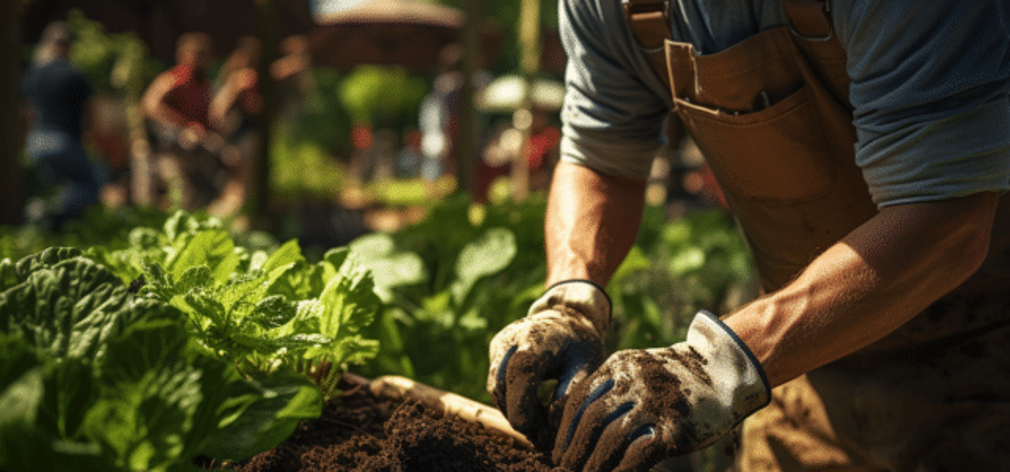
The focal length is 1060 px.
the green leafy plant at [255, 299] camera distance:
107.2 cm
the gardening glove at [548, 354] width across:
10.2 cm
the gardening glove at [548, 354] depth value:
110.6 cm
